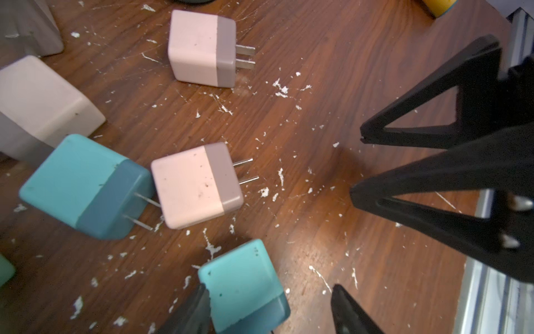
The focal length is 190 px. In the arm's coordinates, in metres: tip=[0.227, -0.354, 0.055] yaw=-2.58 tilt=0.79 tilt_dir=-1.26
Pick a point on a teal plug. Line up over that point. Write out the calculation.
Teal plug: pixel (242, 286)
Going straight down, the gripper lands at: (263, 283)
Error right in the picture ≈ -0.011 m
Error up in the picture ≈ -0.001 m
Picture right, in the arm's axes = (cos(yaw), sin(yaw)) = (cos(-2.58), sin(-2.58)) = (-0.846, -0.533)
Picture up, in the arm's axes = (-sin(yaw), cos(yaw)) = (0.533, -0.846)
Move = error right × picture right + error up × picture up = -0.011 × (-0.846, -0.533) + (-0.001) × (0.533, -0.846) = (0.009, 0.007) m
New position = tip + move = (0.227, -0.354) + (0.009, 0.007) = (0.236, -0.347) m
Length of the move = √(0.009² + 0.007²) = 0.011 m
Lined up to begin with (within 0.02 m)? 0.011 < 0.02, so yes
